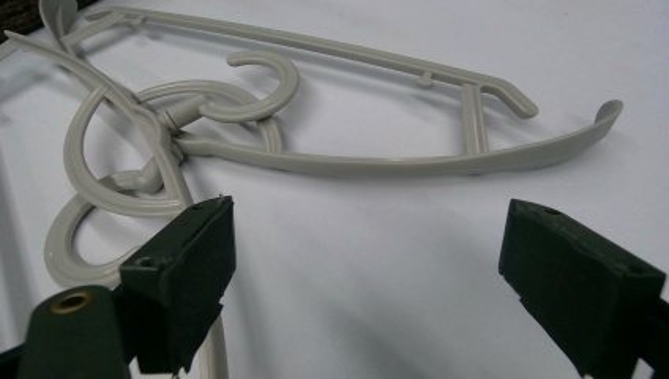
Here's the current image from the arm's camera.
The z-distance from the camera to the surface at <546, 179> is 16.7 centimetres.
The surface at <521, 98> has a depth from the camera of 17.6 centimetres.
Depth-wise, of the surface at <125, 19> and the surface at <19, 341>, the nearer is the surface at <19, 341>.
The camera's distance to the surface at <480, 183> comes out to 16.8 centimetres.
